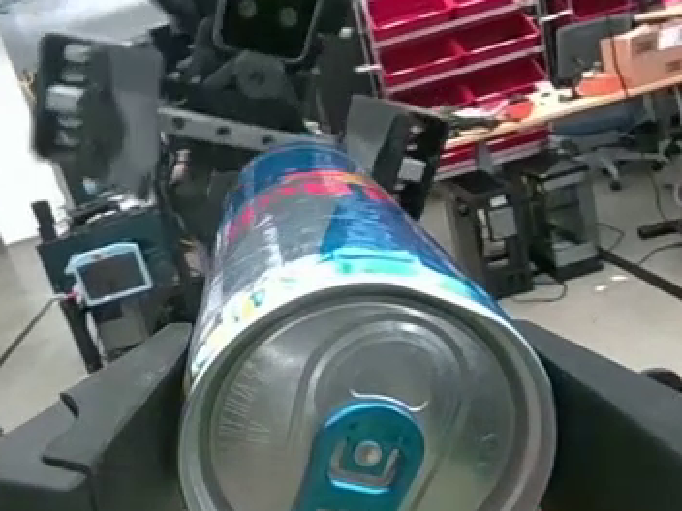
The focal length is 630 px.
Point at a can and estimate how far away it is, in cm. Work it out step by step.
Location: (369, 444)
Opposite edges: (192, 352), (549, 395)
Size in the image = sqrt((549 - 192)^2 + (395 - 352)^2) = 360 px
Real size ≈ 5.0 cm
Depth = focal length * real size / size in the image = 630 * 5.0 / 360 = 8.8 cm
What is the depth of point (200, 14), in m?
0.33
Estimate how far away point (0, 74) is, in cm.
518.4
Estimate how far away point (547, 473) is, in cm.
8.7
